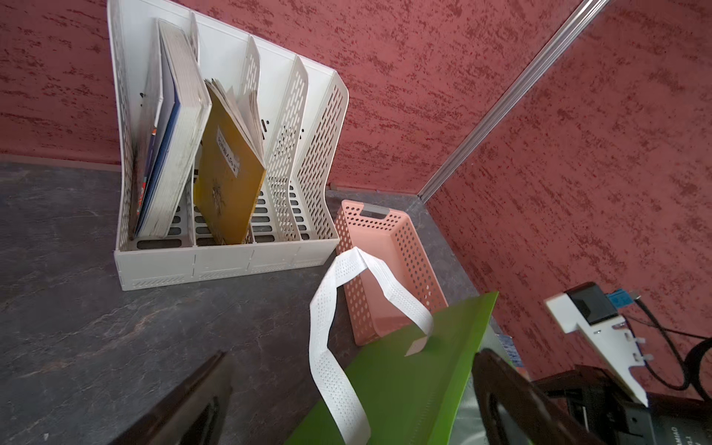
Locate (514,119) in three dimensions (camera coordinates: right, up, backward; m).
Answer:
(0.487, 0.286, -0.752)

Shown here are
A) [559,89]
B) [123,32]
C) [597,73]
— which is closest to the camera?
[123,32]

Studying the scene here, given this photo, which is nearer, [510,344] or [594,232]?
[594,232]

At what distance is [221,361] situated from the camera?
0.089 meters

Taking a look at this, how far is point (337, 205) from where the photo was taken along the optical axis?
683 mm

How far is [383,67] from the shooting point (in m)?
0.534

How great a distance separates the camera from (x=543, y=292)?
697mm

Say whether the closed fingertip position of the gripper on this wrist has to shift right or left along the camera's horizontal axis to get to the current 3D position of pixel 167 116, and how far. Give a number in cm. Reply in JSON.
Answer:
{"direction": "left", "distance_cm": 20.6}

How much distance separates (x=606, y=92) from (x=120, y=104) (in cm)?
95.0

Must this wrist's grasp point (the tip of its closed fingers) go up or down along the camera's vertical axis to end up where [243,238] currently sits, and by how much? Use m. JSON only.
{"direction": "up", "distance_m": 0.026}

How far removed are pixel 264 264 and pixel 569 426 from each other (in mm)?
441

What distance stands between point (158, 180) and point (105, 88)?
0.196m

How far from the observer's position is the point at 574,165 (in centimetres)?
64.2

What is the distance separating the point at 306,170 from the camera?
1.975 feet

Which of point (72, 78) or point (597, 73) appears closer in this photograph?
point (72, 78)

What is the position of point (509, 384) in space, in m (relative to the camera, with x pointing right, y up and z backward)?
(0.047, -0.046, -0.075)

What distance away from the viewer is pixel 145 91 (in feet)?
1.259

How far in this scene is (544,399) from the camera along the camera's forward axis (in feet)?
0.225

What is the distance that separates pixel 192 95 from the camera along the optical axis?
11.38 inches

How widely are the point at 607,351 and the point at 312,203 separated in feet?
1.646

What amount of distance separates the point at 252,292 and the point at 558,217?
77.4cm

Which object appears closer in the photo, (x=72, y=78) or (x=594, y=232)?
(x=72, y=78)

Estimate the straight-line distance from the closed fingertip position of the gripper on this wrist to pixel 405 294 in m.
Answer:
0.187

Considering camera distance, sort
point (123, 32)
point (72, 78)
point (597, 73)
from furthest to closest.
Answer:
point (597, 73) → point (72, 78) → point (123, 32)

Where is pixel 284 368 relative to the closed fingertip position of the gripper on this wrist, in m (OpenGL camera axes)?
(-0.108, -0.166, -0.296)

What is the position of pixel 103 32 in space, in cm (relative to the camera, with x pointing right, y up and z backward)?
(-33.8, 24.0, -33.8)

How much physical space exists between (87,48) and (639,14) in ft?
3.420
